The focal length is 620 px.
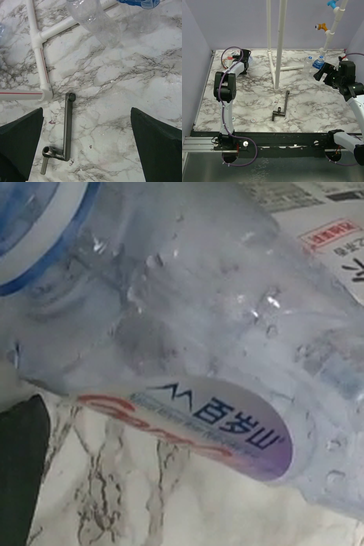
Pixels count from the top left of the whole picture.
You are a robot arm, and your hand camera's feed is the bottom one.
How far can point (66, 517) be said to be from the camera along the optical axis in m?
0.175

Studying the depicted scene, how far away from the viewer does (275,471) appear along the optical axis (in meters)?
0.145

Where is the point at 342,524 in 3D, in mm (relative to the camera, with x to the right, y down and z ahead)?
(68, 68, 256)

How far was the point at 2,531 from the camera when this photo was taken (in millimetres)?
128

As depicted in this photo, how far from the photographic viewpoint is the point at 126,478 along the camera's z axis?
0.182 meters

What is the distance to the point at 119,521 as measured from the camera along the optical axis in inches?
7.34

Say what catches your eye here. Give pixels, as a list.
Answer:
- clear bottle [214, 363]

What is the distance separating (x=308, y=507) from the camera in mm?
238

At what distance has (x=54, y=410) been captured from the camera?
161 millimetres

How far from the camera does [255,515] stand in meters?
0.221

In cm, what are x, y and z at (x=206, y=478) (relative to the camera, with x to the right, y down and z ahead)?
(0.8, 3.7, 20.1)
